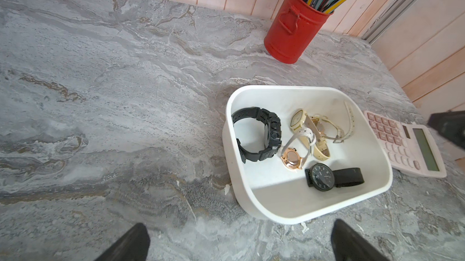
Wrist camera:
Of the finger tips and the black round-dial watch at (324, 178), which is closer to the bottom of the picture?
The finger tips are closer to the bottom edge than the black round-dial watch at (324, 178).
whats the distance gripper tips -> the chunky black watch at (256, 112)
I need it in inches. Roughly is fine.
Around 8 in to the chunky black watch at (256, 112).
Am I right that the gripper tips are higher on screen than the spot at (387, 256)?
Yes.
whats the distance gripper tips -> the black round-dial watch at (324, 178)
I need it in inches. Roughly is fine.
Around 9 in to the black round-dial watch at (324, 178).
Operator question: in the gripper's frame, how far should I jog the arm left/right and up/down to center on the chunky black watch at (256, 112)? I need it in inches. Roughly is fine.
The sideways and vertical offset from the gripper's axis to the chunky black watch at (256, 112) is 1 in right and 1 in down.
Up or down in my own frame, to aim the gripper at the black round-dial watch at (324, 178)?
For pointing at the black round-dial watch at (324, 178), the required vertical shift in the gripper frame is down.
